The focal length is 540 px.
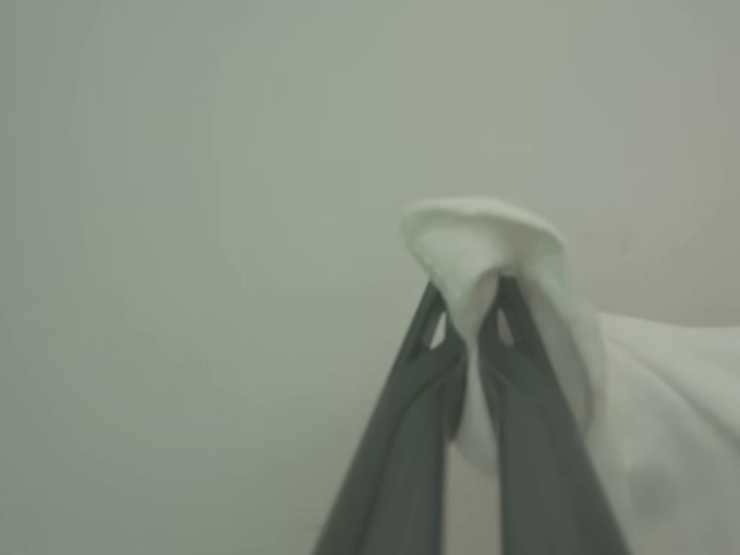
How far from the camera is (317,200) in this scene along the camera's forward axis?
22.5 centimetres

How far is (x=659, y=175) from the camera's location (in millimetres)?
191

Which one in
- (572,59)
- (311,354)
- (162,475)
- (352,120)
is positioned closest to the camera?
(572,59)

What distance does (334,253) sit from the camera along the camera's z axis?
0.229 m

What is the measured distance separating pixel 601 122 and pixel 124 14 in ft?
0.627

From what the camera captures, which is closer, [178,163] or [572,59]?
[572,59]

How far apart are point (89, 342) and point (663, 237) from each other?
0.818ft

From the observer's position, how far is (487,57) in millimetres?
196

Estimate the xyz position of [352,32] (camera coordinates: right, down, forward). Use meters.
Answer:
(-0.007, -0.095, 0.206)

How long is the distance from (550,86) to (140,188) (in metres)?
0.171

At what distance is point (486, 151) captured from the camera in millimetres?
204

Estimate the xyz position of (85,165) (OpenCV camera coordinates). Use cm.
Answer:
(-11.4, -4.7, 24.4)

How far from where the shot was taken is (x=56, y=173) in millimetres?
248

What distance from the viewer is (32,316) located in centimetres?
26.8

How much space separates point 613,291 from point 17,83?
25.6 centimetres

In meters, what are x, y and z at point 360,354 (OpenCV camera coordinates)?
(-0.003, 0.032, 0.238)

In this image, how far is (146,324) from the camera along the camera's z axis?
10.08 inches

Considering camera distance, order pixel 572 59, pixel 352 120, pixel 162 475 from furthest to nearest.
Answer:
1. pixel 162 475
2. pixel 352 120
3. pixel 572 59

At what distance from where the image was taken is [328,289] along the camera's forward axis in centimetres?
23.3

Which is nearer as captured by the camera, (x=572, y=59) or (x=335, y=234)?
(x=572, y=59)

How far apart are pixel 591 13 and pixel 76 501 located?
0.322 m

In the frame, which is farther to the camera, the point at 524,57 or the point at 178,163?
the point at 178,163

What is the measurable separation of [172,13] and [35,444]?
205 mm
